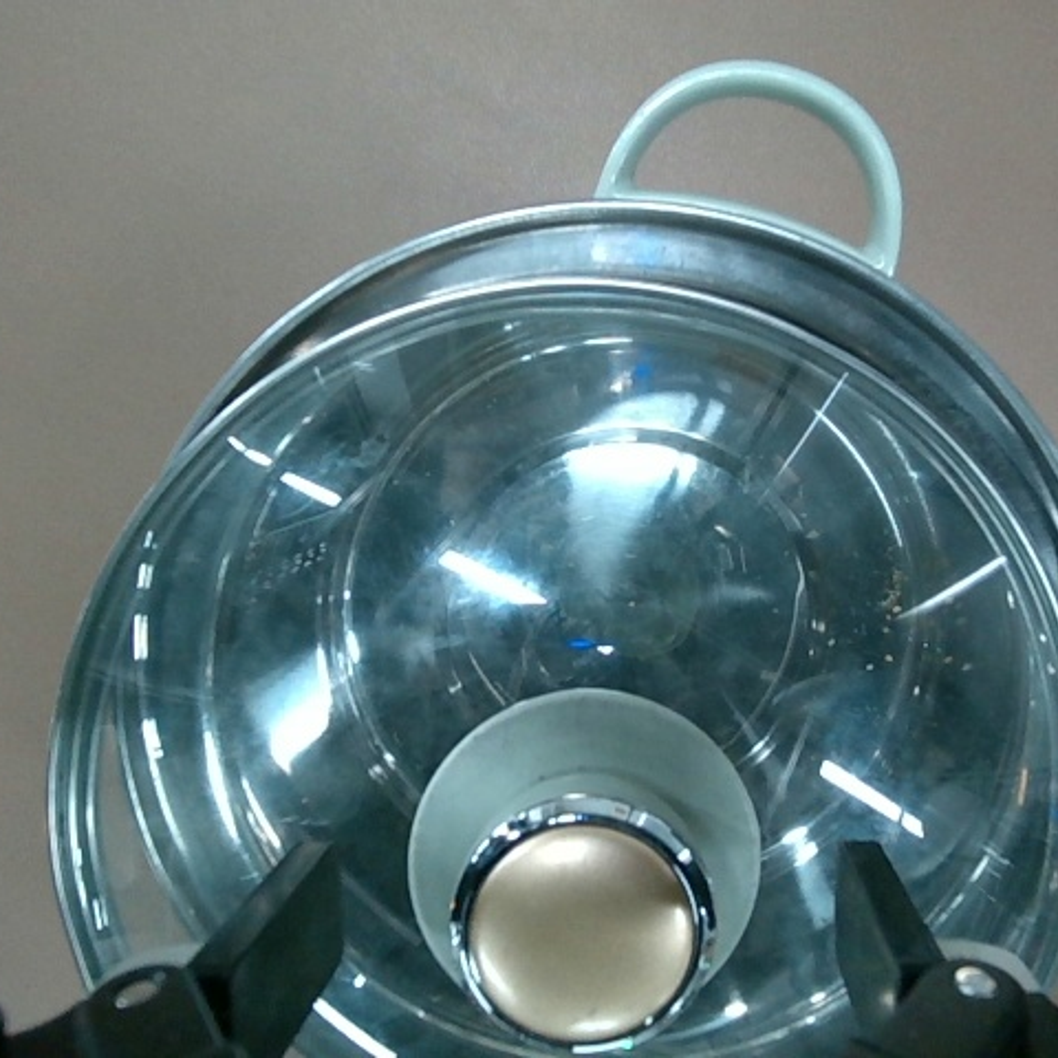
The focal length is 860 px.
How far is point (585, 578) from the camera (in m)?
0.17
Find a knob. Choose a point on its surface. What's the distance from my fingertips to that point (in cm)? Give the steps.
Where the fingertips would meet: pixel (590, 861), depth ≈ 16.4 cm
Knob: pixel (583, 929), depth ≈ 13.6 cm
Forward = object depth - fingertip depth = 13.6 - 16.4 = -2.8 cm
Right of the fingertips ≈ 0.1 cm
Down from the fingertips ≈ 0.0 cm
Straight-line distance = √(forward² + right² + down²) = √((-2.8)² + 0.1² + 0.0²) = 2.8 cm
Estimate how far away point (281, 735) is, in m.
0.18
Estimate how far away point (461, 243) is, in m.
0.16
